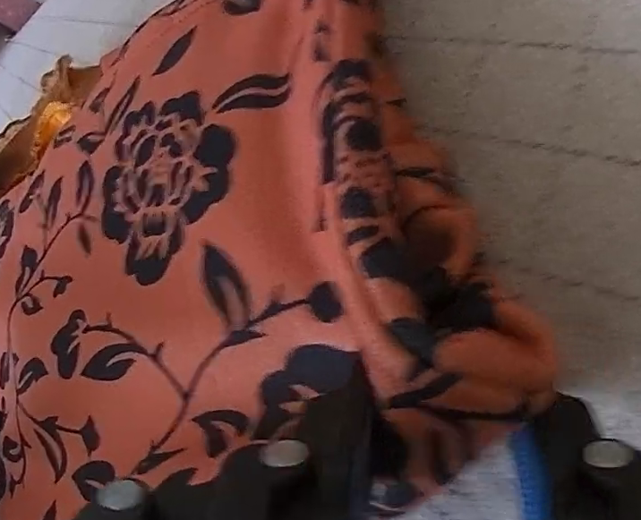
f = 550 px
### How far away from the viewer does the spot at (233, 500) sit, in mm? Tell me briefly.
The spot at (233, 500) sits 75 millimetres from the camera.

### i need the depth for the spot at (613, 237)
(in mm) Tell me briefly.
The z-distance from the camera to the spot at (613, 237) is 129 millimetres.

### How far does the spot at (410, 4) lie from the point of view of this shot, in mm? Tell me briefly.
The camera is separated from the spot at (410, 4) by 192 millimetres.

